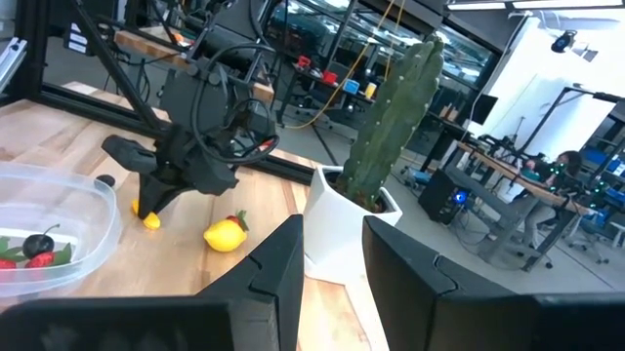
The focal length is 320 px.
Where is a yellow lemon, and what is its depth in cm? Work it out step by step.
Position in the image: (225, 235)
Opposite edges: (212, 248), (236, 224)
Size in the image = sqrt((236 - 212)^2 + (248 - 224)^2) = 34 px
True size: about 4.5 cm
Depth = focal length * true size / size in the image = 320 * 4.5 / 34 = 42.4 cm
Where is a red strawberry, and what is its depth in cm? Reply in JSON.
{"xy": [42, 259], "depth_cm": 28.9}
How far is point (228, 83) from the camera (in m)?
0.339
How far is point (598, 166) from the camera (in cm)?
341.1
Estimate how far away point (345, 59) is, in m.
4.524
